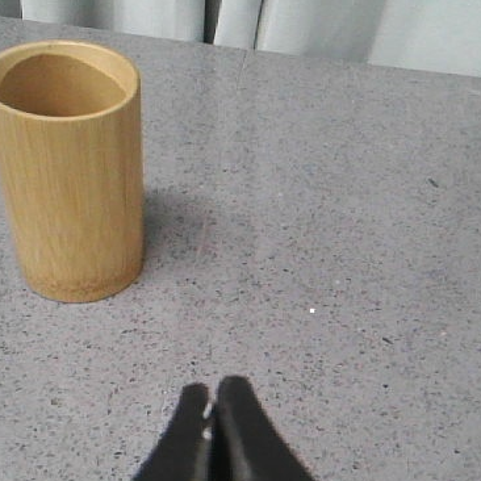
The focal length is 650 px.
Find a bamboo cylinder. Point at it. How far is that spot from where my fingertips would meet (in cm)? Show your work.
Where the fingertips would meet: at (227, 430), depth ≈ 11.7 cm
Bamboo cylinder: at (62, 97), depth ≈ 37.3 cm
Forward = object depth − fingertip depth = 37.3 − 11.7 = 25.6 cm
Right of the fingertips ≈ -8.8 cm
Down from the fingertips ≈ -12.1 cm
Straight-line distance = √(forward² + right² + down²) = √(25.6² + (-8.8)² + (-12.1)²) = 29.7 cm
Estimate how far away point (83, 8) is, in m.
0.670
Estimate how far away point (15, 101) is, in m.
0.352
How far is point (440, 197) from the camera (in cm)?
49.2
